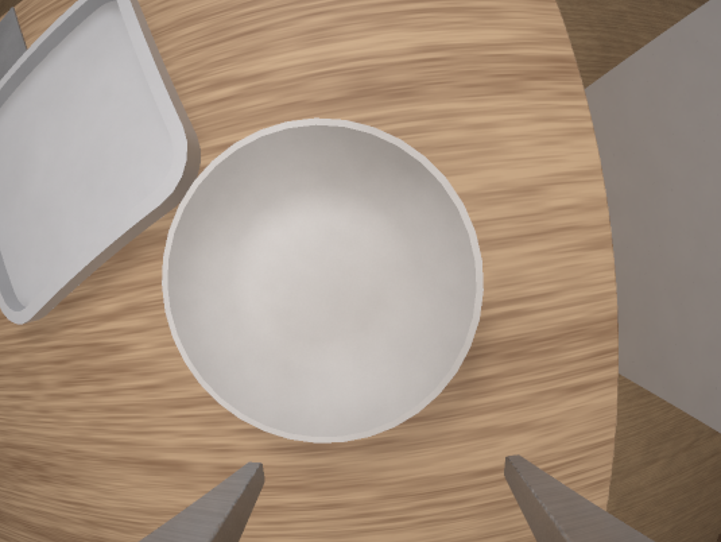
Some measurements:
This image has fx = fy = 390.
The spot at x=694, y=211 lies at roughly 0.436 m from the camera.
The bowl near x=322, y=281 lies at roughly 0.185 m from the camera.
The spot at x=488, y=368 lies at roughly 0.188 m from the camera.
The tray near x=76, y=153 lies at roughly 0.188 m from the camera.
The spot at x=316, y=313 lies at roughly 0.186 m from the camera.
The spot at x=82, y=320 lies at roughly 0.197 m from the camera.
